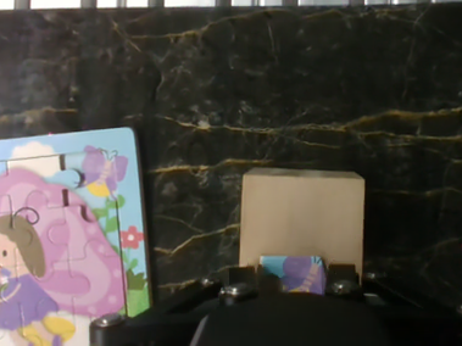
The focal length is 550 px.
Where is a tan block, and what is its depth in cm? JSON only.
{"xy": [301, 205], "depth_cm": 25.9}
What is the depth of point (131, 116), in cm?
32.2
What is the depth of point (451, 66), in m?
0.321
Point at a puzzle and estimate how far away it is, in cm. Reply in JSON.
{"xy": [27, 264], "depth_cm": 31.5}
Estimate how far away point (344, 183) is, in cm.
25.9
